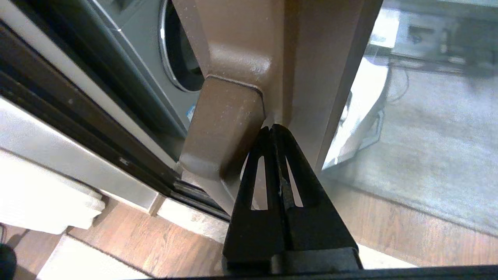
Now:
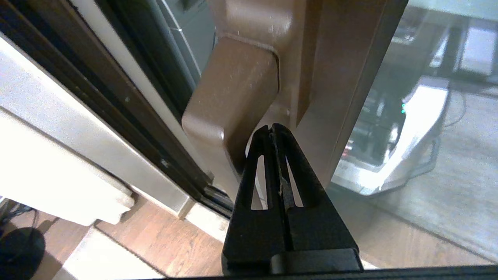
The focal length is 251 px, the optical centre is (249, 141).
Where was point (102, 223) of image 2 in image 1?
[75, 229]
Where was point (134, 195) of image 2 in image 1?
[105, 198]
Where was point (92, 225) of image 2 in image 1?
[64, 233]
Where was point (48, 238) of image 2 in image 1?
[19, 252]
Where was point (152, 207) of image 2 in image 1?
[124, 208]
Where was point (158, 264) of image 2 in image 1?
[134, 261]
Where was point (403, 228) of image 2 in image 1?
[360, 198]
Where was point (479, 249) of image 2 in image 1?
[426, 208]
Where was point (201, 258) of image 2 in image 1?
[175, 250]
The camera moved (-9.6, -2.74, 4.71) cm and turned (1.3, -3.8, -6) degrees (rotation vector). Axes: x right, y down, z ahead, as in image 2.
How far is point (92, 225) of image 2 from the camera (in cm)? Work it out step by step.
Match in image 1: (64, 233)
Lens distortion: small
Corrected for the turn = (64, 233) rotated by (-1.3, 3.8, 6) degrees = (79, 217)
Disparity in x = 79 − 92 = -13 px
Pixels from centre = 79 − 249 = -170 px
Depth = (focal length × move right − pixels from centre × move ahead) / disparity = (251 × (-9.6) − (-170) × 4.71) / (-13) = (-2409.6 − (-800.7)) / (-13) = -1608.9 / (-13) = 123.8 cm
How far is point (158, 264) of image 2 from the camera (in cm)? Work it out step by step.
Match in image 1: (134, 261)
Lens distortion: small
Corrected for the turn = (134, 261) rotated by (-1.3, 3.8, 6) degrees = (141, 253)
Disparity in x = 141 − 158 = -17 px
Pixels from centre = 141 − 249 = -108 px
Depth = (focal length × move right − pixels from centre × move ahead) / disparity = (251 × (-9.6) − (-108) × 4.71) / (-17) = (-2409.6 − (-508.68)) / (-17) = -1900.92 / (-17) = 111.8 cm
